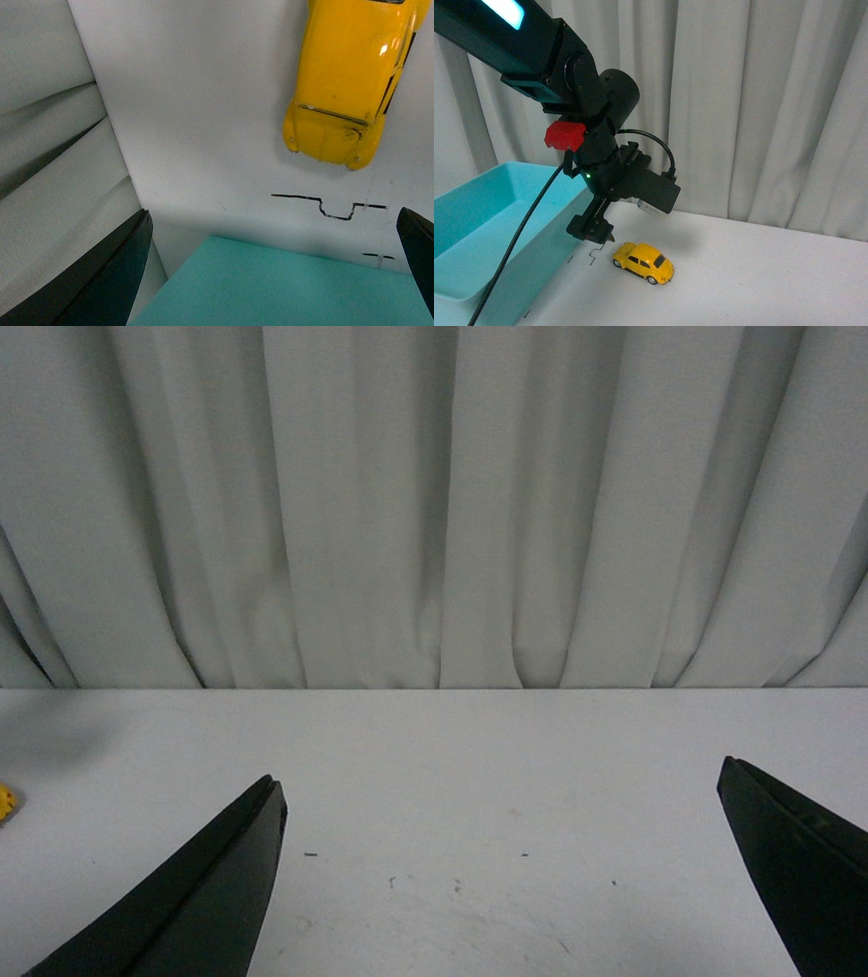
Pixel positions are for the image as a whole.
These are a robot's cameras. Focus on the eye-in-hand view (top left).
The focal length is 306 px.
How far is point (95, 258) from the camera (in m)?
0.074
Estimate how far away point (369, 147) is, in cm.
13.9
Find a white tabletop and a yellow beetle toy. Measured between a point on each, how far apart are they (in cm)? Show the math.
White tabletop: at (197, 112), depth ~ 19.6 cm
Yellow beetle toy: at (357, 59), depth ~ 11.0 cm
Difference across the image ~ 7.1 cm
Depth difference = 19.6 - 11.0 = 8.6 cm
Straight-line distance = sqrt(difference across the image**2 + depth difference**2) = sqrt(7.1**2 + 8.6**2) = 11.2 cm
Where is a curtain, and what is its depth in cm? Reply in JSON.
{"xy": [44, 112], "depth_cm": 18.6}
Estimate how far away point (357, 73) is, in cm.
11.1
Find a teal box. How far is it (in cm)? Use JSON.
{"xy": [281, 283], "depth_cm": 19.4}
